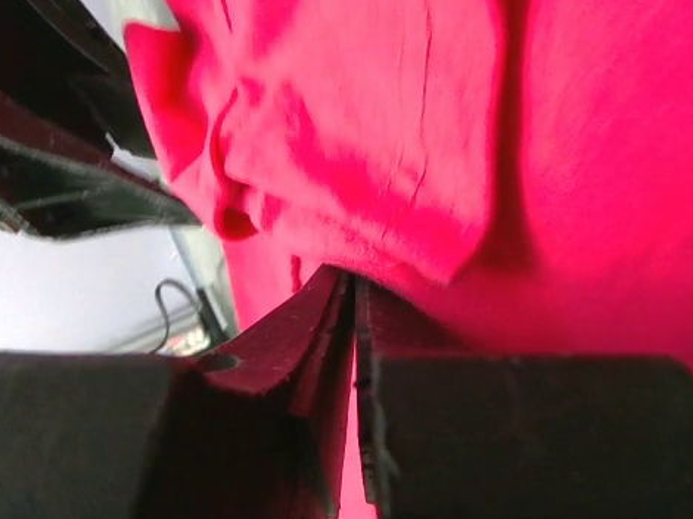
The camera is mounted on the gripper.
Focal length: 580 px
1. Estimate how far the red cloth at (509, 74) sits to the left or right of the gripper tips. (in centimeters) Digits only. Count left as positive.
-2.4
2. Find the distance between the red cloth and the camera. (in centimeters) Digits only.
8.1
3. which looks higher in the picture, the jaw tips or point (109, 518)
the jaw tips
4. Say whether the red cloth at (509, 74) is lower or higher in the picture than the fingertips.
higher
